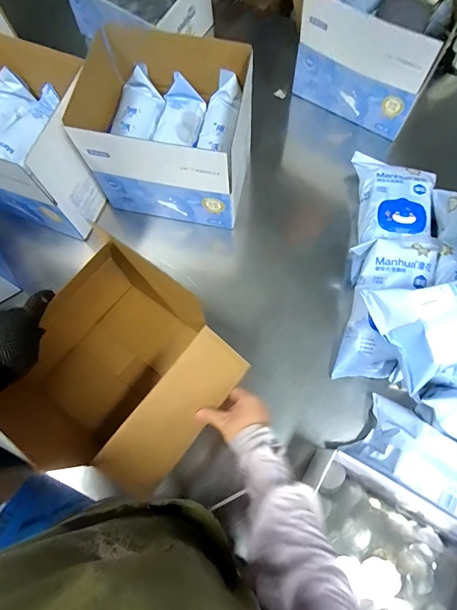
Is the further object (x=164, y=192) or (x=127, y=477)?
(x=164, y=192)

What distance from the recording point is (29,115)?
2.370 ft

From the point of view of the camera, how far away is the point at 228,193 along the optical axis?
623mm

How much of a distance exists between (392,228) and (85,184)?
1.881 ft

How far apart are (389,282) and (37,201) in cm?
62.3

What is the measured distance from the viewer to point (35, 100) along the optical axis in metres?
0.742

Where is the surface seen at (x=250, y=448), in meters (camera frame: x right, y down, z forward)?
(0.028, 0.183, 0.439)

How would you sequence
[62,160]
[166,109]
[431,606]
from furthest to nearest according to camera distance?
[166,109]
[62,160]
[431,606]

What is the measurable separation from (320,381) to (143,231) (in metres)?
0.508

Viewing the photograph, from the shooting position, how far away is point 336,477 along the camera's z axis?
1.593ft

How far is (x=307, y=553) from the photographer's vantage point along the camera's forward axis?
0.333m

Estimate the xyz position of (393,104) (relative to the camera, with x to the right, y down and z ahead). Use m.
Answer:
(0.327, -0.392, 0.719)

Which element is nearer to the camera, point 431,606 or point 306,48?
point 431,606

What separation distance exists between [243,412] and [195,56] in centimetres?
60.1

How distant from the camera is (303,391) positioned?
625 mm

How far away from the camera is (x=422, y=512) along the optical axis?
1.563 feet

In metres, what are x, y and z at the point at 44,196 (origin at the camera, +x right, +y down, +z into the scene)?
(-0.314, -0.182, 0.637)

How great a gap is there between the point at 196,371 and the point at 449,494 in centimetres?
40.2

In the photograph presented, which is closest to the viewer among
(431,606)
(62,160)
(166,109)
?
(431,606)

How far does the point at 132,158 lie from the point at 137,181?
0.062m

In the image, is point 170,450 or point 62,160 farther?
point 62,160

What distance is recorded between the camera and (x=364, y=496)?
1.617ft

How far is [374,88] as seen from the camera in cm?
72.4
